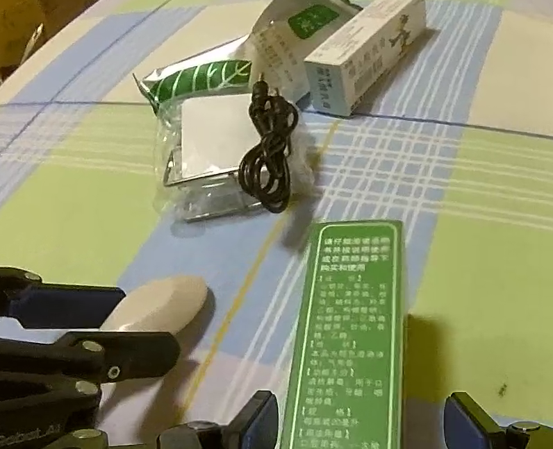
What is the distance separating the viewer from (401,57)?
351mm

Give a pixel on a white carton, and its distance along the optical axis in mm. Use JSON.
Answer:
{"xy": [367, 51], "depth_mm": 312}

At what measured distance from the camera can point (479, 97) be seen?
0.305 metres

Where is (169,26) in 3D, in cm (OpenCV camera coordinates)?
(-11.3, -20.2, 49.8)

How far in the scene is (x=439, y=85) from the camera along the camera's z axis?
32.3 cm

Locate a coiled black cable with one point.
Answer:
(268, 153)

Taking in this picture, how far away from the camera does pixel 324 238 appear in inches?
6.71

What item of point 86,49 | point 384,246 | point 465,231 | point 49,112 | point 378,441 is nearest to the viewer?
point 378,441

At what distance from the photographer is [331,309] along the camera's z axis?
0.475 ft

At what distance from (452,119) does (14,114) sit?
39.6 cm

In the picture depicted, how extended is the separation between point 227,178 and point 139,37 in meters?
0.312

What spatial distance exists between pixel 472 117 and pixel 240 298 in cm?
17.5

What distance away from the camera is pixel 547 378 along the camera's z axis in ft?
0.569

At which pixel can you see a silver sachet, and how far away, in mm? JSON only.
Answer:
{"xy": [302, 30], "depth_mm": 332}

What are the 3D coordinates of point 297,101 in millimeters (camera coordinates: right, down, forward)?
(12, -81, 335)

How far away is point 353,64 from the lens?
11.91 inches

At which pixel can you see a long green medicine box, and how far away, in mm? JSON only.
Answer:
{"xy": [347, 382], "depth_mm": 122}

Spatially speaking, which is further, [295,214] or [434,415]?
[295,214]

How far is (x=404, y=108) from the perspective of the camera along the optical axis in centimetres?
31.2

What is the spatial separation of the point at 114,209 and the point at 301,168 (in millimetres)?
117

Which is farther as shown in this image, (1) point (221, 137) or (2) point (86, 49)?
(2) point (86, 49)
